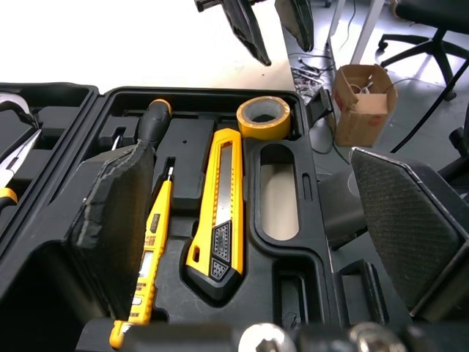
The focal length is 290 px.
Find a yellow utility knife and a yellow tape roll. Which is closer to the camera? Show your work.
Yellow utility knife: at (215, 257), depth: about 18.0 cm
Yellow tape roll: at (262, 116), depth: about 25.8 cm
Comparison: 18.0 < 25.8
Answer: yellow utility knife
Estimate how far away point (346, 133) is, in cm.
119.4
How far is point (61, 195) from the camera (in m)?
0.060
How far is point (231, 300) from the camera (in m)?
0.167
